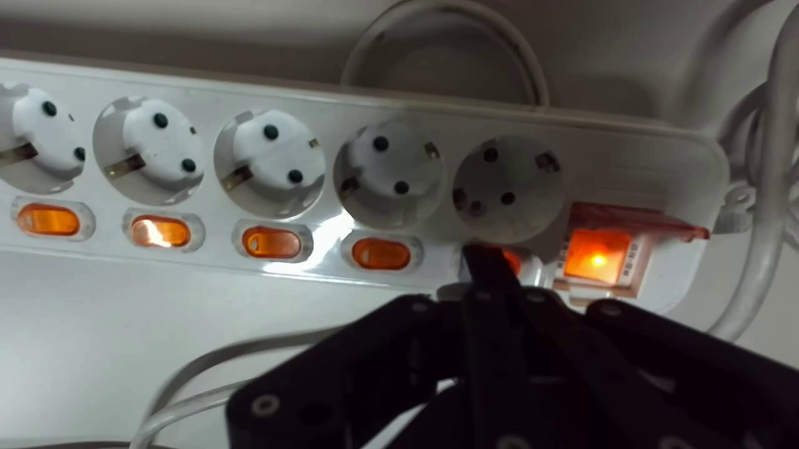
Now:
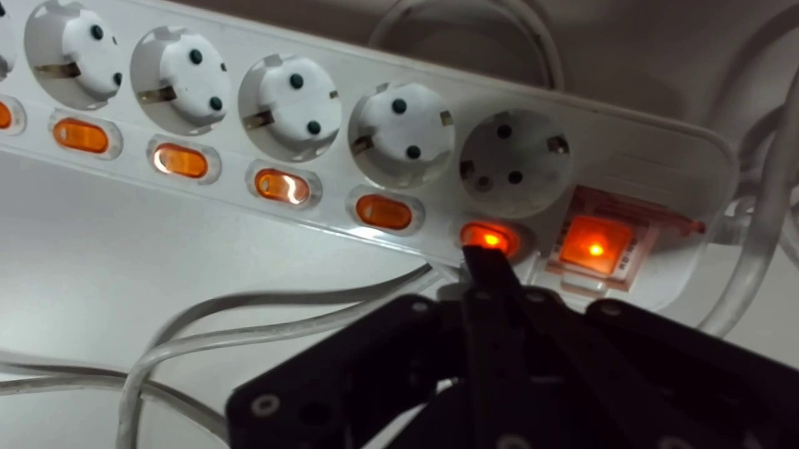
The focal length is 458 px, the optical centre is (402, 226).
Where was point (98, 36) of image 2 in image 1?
[52, 112]
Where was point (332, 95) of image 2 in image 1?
[311, 143]
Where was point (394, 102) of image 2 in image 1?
[375, 140]
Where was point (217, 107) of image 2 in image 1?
[190, 169]
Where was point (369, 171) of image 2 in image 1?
[360, 215]
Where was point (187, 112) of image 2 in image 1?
[159, 178]
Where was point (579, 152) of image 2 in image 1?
[569, 168]
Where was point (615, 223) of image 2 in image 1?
[614, 233]
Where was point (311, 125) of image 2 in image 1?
[292, 174]
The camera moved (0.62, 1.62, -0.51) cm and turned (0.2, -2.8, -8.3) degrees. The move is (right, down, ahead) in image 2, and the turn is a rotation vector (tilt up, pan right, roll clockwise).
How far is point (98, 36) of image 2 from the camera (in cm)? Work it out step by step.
Same point in image 1: (52, 112)
Lens distortion: small
Without the rotation = (52, 112) rotated by (-0.2, 2.8, 8.3) degrees = (105, 72)
Parallax in y = 72 - 36 = 36 px
Pixels from centre = 72 - 226 = -154 px
Depth = (focal length × move down - pixels from centre × move ahead) / parallax = (458 × 1.62 - (-154) × (-0.51)) / 36 = (741.96 - 78.54) / 36 = 663.42 / 36 = 18.4 cm
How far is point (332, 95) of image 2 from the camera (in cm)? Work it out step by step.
Same point in image 1: (311, 143)
Lens distortion: small
Without the rotation = (311, 143) rotated by (-0.2, 2.8, 8.3) degrees = (347, 135)
Parallax in y = 135 - 95 = 40 px
Pixels from centre = 135 - 226 = -91 px
Depth = (focal length × move down - pixels from centre × move ahead) / parallax = (458 × 1.62 - (-91) × (-0.51)) / 40 = (741.96 - 46.41) / 40 = 695.55 / 40 = 17.4 cm
